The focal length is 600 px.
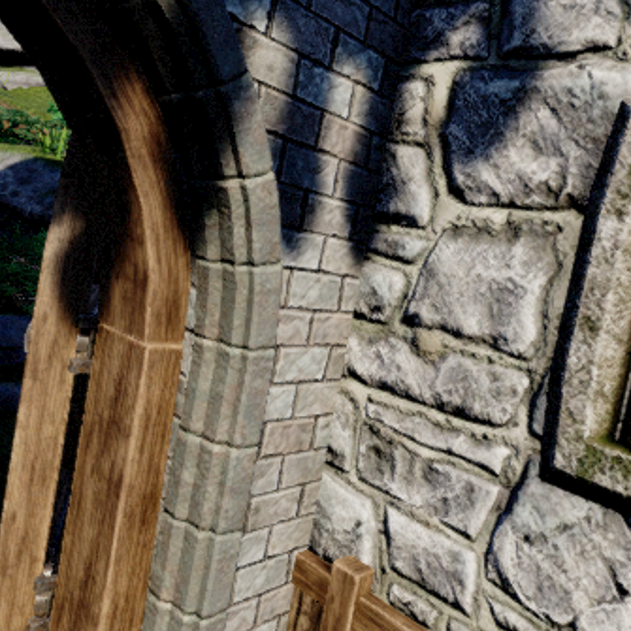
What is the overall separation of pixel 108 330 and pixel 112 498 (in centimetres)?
69

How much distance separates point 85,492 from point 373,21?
251 cm

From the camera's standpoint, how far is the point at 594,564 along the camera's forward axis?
228 centimetres

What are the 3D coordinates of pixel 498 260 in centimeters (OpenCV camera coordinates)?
(82, -24, 261)

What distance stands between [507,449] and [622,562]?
584 millimetres

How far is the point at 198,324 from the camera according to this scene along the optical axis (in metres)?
2.47

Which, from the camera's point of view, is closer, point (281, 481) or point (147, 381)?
point (147, 381)

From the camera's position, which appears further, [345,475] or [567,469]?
[345,475]

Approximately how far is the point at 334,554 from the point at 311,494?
12.8 inches

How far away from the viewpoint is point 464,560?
2669 millimetres

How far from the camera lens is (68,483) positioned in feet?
12.9

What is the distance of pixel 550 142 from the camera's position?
2.46m

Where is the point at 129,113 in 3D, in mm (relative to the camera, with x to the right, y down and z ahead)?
(-652, -718, 2165)

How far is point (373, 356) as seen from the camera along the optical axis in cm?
307

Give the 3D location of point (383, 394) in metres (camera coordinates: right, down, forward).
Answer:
(0.35, 0.39, 3.02)

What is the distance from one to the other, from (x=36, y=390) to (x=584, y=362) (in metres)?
2.30

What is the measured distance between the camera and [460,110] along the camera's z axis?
9.09 ft

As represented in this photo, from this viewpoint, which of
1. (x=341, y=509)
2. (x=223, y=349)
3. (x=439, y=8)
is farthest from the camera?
(x=341, y=509)

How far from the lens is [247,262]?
2329 millimetres

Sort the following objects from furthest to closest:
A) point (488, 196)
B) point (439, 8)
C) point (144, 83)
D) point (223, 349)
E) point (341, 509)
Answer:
point (341, 509) > point (439, 8) > point (488, 196) > point (223, 349) > point (144, 83)

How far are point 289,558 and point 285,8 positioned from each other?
2.66 meters

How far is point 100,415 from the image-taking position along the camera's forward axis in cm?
265

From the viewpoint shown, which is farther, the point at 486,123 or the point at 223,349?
the point at 486,123
